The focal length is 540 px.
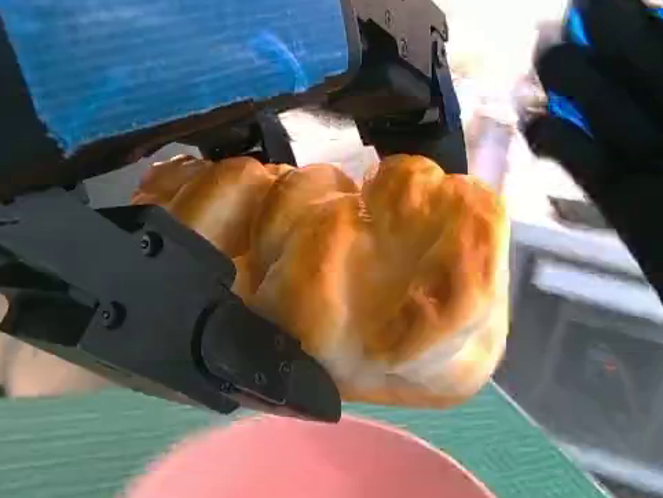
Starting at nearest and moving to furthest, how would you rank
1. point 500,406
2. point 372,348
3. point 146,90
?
point 146,90
point 372,348
point 500,406

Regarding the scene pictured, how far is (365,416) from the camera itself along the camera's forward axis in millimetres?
493

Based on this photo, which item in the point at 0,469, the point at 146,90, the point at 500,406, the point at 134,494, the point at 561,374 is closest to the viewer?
the point at 146,90

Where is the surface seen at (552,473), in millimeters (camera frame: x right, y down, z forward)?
(191, 194, 459)

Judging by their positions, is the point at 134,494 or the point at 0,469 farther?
the point at 0,469

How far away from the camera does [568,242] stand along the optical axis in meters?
1.009

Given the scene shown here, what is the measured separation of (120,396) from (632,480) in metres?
1.280

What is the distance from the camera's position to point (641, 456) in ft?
4.111

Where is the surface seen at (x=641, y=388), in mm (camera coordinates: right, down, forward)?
(711, 321, 1201)

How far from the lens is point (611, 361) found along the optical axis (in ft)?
3.942

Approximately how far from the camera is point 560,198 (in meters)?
1.159

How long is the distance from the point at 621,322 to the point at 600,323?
4.3 centimetres

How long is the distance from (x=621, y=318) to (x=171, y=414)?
1040 mm

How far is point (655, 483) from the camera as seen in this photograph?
4.087ft

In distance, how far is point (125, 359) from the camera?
0.262ft

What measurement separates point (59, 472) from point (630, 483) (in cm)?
133.3

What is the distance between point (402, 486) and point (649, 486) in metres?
1.253

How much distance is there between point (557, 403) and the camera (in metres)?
1.282

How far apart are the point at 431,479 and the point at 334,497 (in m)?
0.061

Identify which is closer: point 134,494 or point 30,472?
point 134,494

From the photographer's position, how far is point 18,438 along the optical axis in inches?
15.89

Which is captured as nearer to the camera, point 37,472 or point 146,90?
point 146,90

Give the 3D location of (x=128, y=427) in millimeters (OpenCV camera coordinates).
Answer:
(-158, 139, 432)
